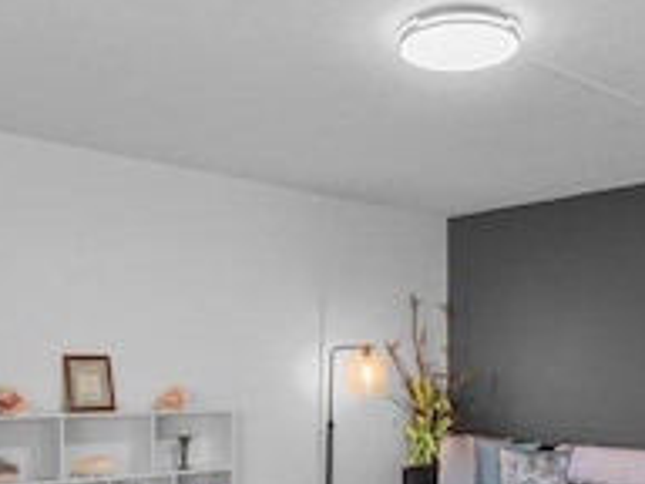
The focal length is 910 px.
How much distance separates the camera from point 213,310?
18.1ft

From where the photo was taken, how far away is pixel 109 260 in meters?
5.13

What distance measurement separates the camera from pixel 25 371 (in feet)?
15.6

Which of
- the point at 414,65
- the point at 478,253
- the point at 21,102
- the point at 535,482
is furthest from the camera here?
the point at 478,253

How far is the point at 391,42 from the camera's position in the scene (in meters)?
3.41

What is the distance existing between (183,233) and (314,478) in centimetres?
181

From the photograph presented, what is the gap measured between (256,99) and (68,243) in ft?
4.92

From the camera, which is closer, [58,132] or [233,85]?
[233,85]

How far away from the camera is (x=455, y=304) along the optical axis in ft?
22.5

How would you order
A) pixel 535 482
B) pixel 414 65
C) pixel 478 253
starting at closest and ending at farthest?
pixel 414 65, pixel 535 482, pixel 478 253

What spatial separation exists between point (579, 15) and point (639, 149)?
1.98m

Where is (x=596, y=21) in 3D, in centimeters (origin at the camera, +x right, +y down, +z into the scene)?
(94, -73, 318)

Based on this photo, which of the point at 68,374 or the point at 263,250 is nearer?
the point at 68,374

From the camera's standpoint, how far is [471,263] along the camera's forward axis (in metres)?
6.76

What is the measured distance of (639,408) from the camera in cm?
551

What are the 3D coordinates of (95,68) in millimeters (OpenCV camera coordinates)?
(-871, -647, 3801)

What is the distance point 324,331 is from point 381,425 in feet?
2.76

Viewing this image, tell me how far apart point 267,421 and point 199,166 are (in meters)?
1.60

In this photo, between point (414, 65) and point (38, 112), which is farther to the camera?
point (38, 112)

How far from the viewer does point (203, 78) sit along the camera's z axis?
388cm

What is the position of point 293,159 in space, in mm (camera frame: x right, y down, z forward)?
(-140, -425, 5217)

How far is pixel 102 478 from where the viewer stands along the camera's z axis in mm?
4630

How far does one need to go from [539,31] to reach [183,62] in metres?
1.35
